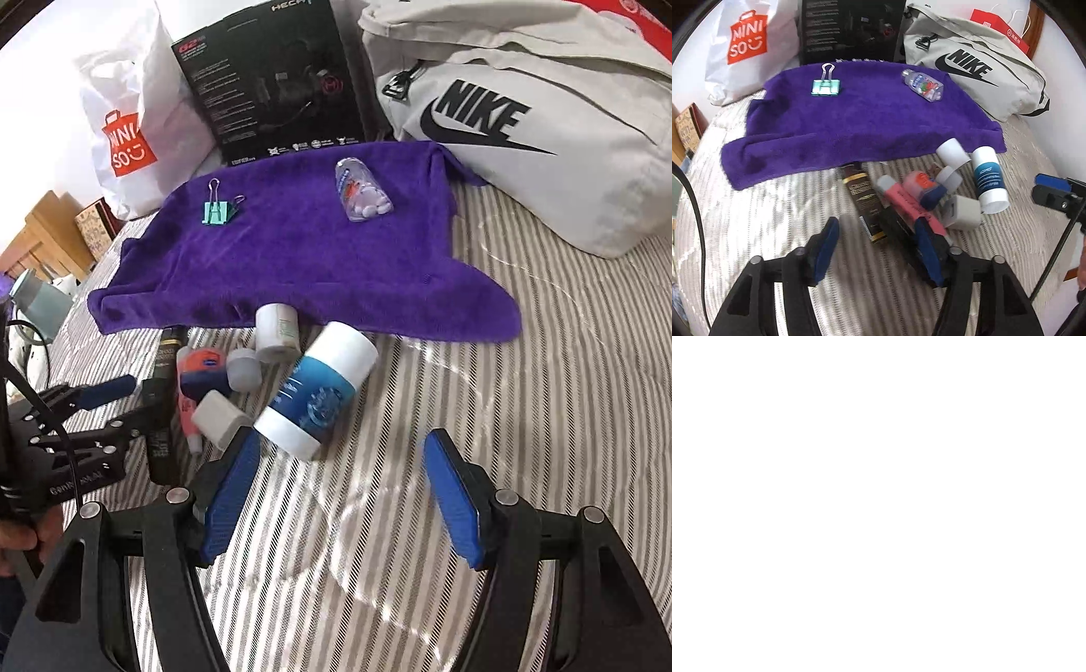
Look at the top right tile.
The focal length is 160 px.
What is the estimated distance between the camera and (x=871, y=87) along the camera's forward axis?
24.1 cm

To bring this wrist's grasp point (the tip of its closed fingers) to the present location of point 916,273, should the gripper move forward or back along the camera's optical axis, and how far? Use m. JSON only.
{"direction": "back", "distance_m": 0.018}

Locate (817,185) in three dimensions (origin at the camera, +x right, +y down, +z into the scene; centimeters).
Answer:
(-5.7, 0.6, 14.5)

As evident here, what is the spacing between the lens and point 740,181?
122 millimetres

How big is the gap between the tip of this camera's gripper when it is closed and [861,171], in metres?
0.048

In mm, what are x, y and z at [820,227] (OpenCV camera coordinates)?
(-48, 41, 125)

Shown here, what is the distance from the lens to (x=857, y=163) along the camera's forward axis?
0.156 metres

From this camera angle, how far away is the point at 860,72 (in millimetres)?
247

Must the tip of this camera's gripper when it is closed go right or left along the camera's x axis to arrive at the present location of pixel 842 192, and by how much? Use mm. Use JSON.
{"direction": "left", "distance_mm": 31}

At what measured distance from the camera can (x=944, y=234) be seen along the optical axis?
0.123 meters

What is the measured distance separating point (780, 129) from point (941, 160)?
0.202 meters

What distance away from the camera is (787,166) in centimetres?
13.7

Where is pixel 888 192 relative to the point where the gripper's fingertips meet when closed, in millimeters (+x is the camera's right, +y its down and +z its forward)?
(10, -24, 8)

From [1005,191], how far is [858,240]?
15.4cm

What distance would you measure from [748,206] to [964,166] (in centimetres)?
25.4

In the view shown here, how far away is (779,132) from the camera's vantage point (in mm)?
159

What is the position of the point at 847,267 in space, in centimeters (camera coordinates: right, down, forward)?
(-2.3, 7.0, 11.1)

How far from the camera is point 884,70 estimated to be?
0.254 meters

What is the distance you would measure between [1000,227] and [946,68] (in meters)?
0.319

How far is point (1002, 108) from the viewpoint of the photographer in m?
0.244

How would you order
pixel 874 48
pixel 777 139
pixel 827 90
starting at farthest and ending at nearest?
pixel 874 48 > pixel 827 90 > pixel 777 139

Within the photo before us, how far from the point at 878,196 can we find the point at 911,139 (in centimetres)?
6.5

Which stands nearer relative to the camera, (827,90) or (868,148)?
(868,148)

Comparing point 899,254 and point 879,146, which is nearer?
point 899,254

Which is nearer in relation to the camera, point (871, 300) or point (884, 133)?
point (871, 300)

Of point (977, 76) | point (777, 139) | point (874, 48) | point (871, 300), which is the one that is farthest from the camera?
point (874, 48)

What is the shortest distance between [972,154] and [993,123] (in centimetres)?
8.1
